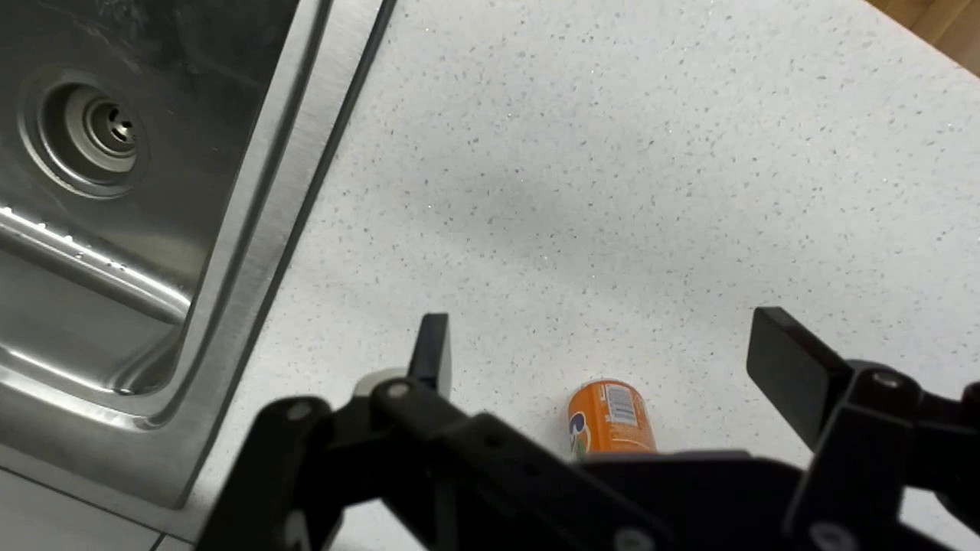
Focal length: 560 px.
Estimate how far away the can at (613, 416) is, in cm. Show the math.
Real size ≈ 5.6 cm
Edges: (568, 421), (646, 414)
Apparent size = √((646 - 568)² + (421 - 414)²) = 78 px
Distance = focal length × real size / apparent size = 560 × 5.6 / 78 = 40.2 cm
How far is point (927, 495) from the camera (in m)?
0.449
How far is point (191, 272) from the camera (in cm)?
53.0
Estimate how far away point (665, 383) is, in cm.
42.4
